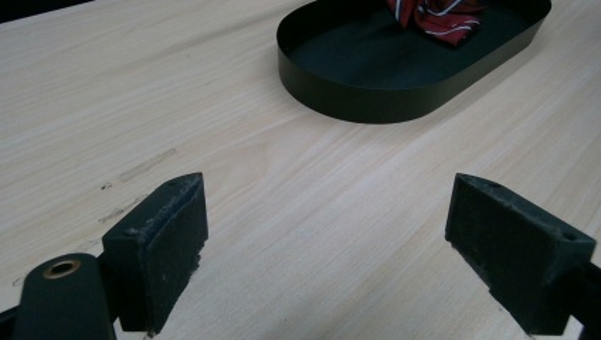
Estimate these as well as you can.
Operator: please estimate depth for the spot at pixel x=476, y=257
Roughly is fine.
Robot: around 0.08 meters
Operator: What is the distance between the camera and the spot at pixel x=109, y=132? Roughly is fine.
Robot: around 0.23 meters
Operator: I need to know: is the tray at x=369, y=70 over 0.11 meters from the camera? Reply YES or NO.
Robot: YES
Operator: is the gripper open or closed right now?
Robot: the gripper is open, with a wide gap between its two fingers.
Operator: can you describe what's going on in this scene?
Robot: a gripper with two dark, blocky fingers is held over a light wood-grain surface. toward the top there's a dark tray with rounded ends, and a red fabric-like item with pale stripes is bunched up in it. the rest of the surface is mostly clear apart from a few dark marks on the left.
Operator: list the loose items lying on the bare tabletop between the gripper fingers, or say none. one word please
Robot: none
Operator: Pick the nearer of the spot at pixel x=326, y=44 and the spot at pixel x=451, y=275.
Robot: the spot at pixel x=451, y=275
